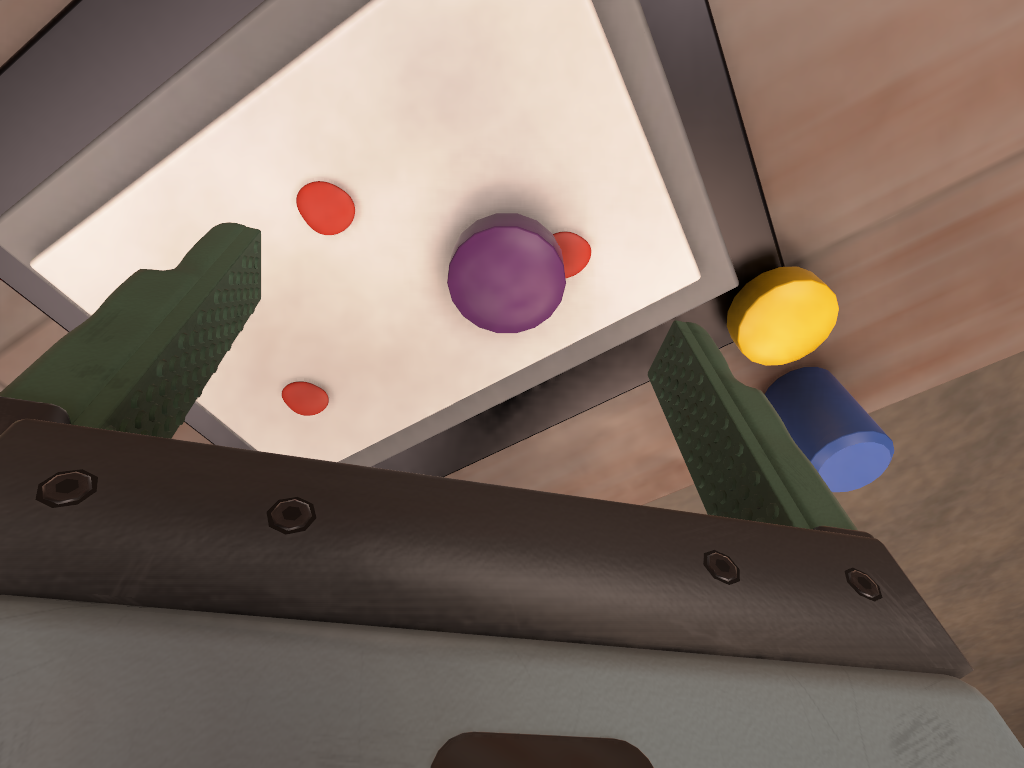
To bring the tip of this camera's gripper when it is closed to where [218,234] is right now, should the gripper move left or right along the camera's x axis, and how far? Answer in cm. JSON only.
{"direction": "left", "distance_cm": 5.7}

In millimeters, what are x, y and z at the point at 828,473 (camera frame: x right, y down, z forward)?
(132, 37, 230)

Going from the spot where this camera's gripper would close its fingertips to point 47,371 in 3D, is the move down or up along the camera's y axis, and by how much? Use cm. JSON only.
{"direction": "down", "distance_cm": 1.9}

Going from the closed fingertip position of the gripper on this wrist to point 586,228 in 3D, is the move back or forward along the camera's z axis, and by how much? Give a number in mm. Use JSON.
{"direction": "forward", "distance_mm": 41}

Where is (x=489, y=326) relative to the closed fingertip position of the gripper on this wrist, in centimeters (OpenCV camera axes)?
(0.2, 0.0, 4.2)

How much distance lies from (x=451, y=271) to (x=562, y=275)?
0.037 m

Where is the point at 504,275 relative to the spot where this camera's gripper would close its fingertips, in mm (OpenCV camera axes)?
(8, -15, 29)

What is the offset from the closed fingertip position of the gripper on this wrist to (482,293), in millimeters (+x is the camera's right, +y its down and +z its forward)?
(0, -10, 33)

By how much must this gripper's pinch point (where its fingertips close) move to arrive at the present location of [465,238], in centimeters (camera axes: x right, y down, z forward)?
(-0.5, -2.7, 2.7)

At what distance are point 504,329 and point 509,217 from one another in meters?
0.038

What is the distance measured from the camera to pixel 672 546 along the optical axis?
0.223ft

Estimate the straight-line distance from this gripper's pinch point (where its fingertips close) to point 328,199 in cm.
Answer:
6.8

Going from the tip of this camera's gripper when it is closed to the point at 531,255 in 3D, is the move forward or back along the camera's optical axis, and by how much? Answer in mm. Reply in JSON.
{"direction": "forward", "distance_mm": 24}

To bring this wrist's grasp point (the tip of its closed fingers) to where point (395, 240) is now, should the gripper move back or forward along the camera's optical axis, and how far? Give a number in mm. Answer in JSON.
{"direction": "forward", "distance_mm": 39}

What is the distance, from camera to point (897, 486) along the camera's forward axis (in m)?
1.527

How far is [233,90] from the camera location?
16.5cm

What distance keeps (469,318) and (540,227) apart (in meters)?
0.039

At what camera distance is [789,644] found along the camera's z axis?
0.061 meters

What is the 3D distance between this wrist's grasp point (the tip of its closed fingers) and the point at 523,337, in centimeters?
6.8

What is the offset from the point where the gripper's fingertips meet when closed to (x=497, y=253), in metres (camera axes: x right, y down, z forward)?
(0.005, -0.021, 0.024)
